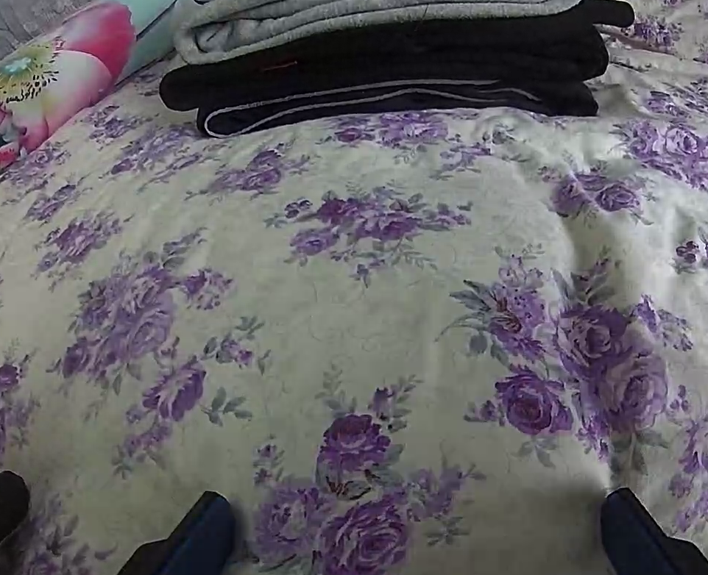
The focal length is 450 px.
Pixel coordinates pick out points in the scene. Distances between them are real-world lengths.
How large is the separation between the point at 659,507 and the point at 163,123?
1.214 feet

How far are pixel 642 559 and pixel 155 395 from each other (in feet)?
0.465

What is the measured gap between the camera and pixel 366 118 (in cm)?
25.1

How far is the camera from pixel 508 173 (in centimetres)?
19.4

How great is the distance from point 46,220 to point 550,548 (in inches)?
12.37

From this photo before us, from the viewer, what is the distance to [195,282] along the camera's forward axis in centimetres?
16.8

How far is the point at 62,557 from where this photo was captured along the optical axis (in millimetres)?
98

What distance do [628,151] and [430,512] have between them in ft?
0.702

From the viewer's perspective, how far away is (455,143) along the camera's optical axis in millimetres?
218

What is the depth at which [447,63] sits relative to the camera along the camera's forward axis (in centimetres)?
23.6

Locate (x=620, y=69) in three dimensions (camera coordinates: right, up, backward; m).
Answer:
(0.211, 0.196, -0.303)

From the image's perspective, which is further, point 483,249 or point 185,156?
point 185,156

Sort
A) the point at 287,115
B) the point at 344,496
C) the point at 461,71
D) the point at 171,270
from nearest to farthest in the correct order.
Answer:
1. the point at 344,496
2. the point at 171,270
3. the point at 461,71
4. the point at 287,115

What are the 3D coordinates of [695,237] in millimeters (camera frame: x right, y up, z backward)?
(142, 28, -153)

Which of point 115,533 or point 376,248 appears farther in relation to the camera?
point 376,248

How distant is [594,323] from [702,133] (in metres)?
0.211

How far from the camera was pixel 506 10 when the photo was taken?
0.213m

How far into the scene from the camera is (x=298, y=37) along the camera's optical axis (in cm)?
23.8

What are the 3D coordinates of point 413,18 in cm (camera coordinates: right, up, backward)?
(2.7, 15.5, -22.4)

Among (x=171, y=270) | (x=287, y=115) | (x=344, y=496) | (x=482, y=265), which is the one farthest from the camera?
(x=287, y=115)

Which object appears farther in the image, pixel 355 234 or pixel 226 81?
pixel 226 81

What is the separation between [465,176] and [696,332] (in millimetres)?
116

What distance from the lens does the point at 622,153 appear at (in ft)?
0.671
